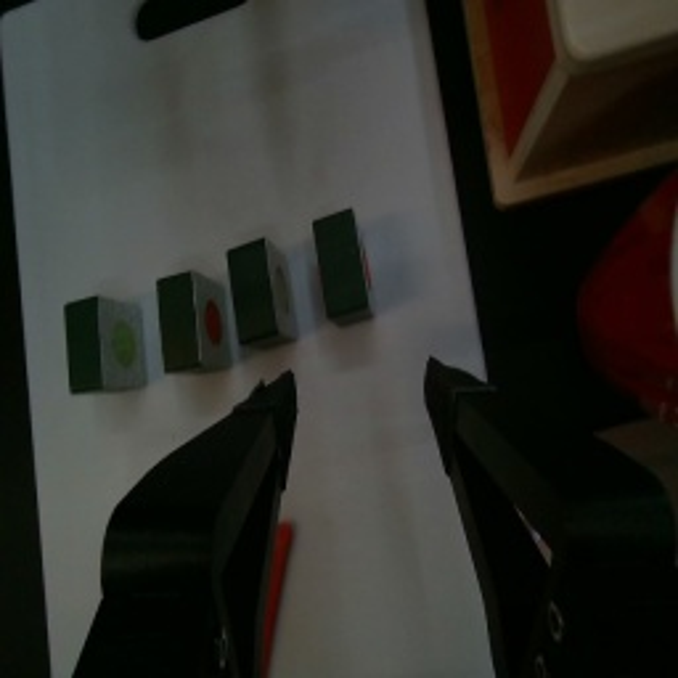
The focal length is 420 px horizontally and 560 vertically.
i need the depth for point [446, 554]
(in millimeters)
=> 212 mm.
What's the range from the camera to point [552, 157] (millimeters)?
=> 190 mm.
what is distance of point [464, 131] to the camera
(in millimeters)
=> 221 mm.
